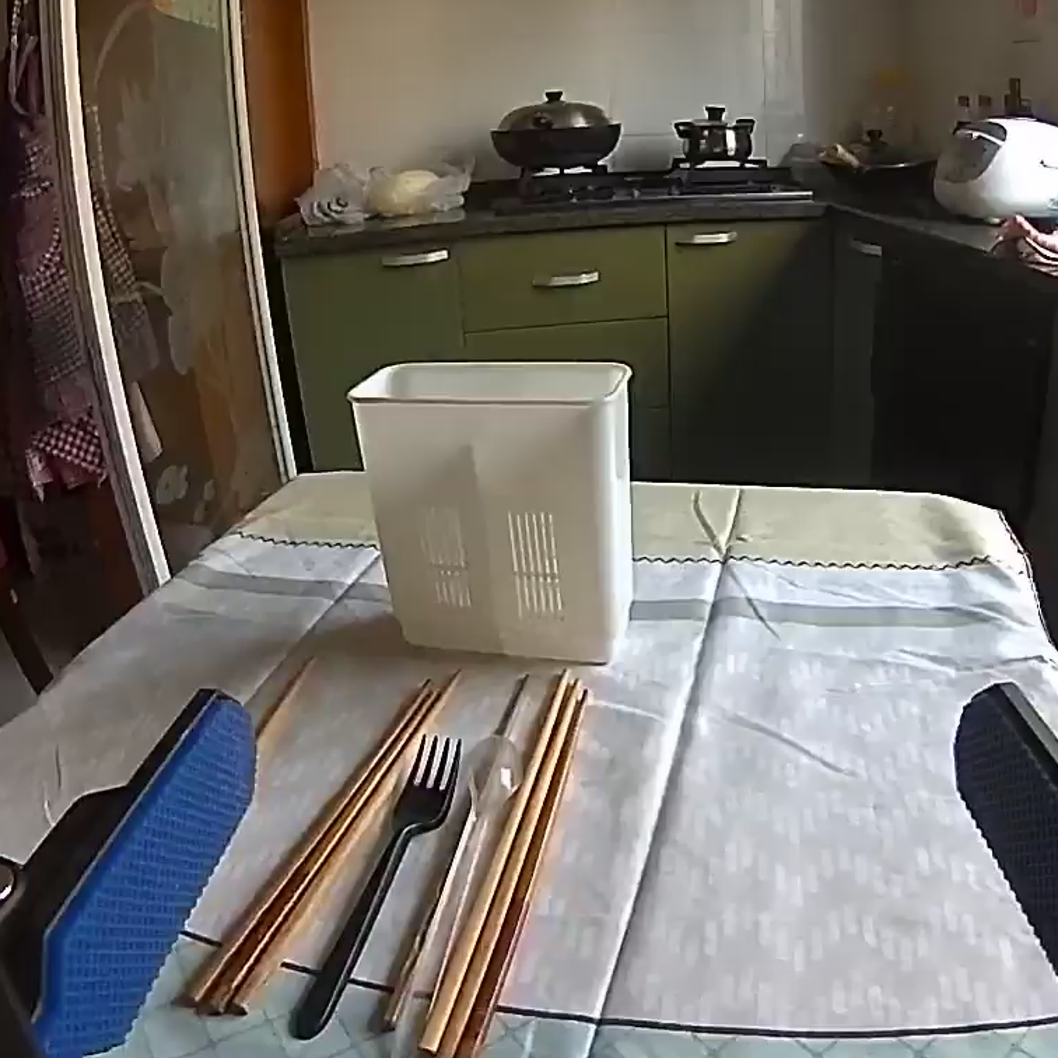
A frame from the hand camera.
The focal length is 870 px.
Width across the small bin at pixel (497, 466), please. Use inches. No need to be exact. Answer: Around 6in, I'd say.
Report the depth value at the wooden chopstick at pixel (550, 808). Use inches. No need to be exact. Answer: 15in, roughly.
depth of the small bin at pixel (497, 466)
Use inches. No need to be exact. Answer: Somewhere near 17in.
